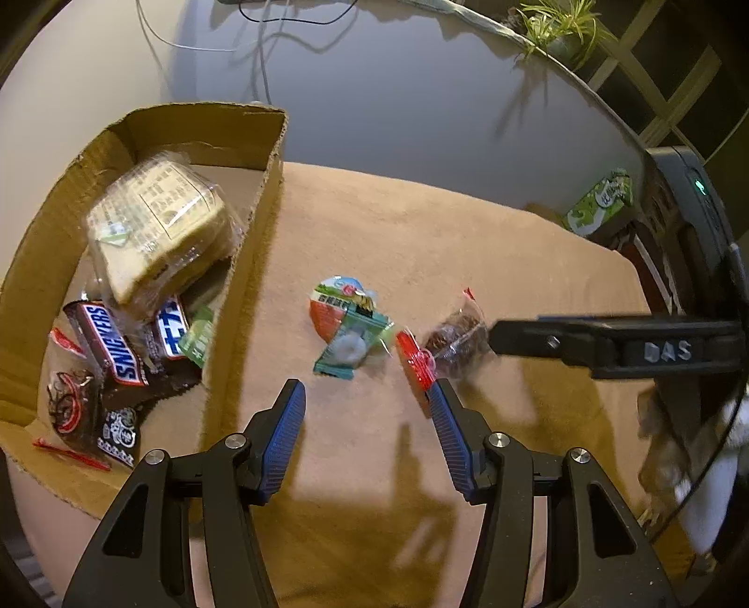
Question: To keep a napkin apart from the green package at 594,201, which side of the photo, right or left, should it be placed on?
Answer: left

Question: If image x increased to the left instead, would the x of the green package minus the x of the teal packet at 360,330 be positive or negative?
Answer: negative

